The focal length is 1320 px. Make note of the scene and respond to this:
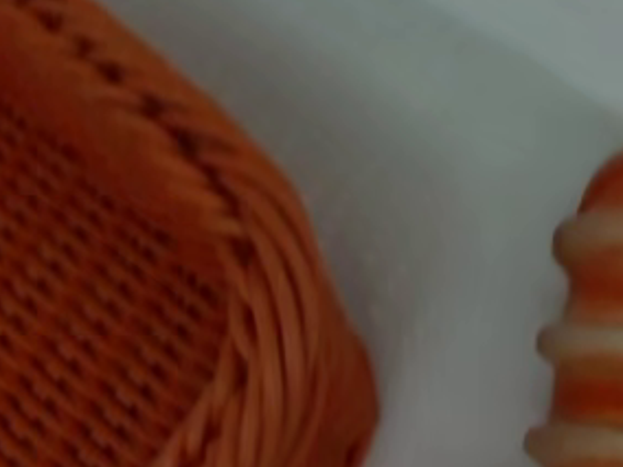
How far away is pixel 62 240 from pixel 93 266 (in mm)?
13

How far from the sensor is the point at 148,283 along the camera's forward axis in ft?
1.099

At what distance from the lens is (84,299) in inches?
13.56

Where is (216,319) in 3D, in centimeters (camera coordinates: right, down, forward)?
(-2.3, 2.1, 32.2)

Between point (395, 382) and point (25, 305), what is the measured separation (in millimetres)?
112

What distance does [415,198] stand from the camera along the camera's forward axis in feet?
0.992

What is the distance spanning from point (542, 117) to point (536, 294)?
0.039 m

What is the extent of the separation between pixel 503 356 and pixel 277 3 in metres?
0.108

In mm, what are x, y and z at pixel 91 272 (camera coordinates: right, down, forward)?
(-57, 10, 346)

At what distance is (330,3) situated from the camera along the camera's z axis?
323 millimetres

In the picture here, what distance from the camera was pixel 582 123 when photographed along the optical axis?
28.4 centimetres

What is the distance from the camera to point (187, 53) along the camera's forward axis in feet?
1.123

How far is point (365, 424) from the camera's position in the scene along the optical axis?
0.288 meters

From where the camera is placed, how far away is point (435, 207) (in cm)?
29.9

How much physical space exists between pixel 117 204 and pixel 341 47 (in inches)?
2.90

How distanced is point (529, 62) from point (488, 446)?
0.277ft

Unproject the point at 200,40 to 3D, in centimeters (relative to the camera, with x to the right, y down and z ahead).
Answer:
(-2.9, -5.0, 34.1)

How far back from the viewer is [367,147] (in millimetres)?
311
